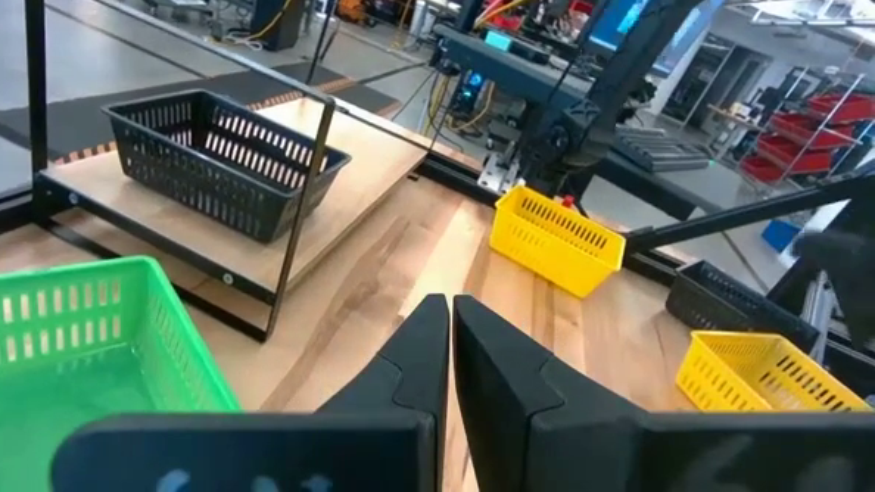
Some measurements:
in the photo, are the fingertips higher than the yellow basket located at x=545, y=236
No.
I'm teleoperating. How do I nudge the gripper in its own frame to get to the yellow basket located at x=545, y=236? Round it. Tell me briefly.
It's 6 inches right, 5 inches down and 16 inches forward.
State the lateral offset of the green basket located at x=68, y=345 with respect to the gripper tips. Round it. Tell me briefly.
Something like 8 inches left.
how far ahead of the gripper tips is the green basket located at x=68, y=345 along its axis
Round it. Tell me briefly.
5 inches in the pointing direction.
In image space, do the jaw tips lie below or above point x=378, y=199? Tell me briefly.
The jaw tips appear below point x=378, y=199 in the photo.
